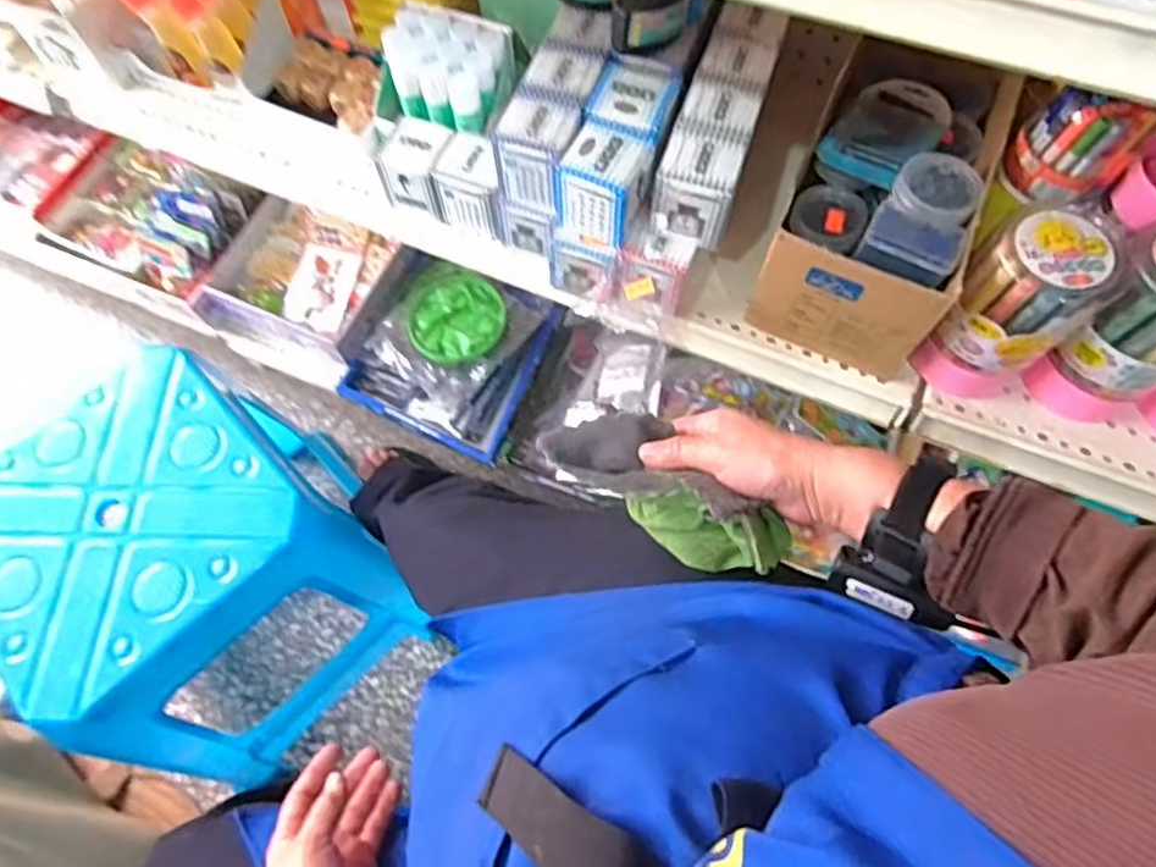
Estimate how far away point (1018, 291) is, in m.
0.473
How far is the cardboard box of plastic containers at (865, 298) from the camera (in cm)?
57.1
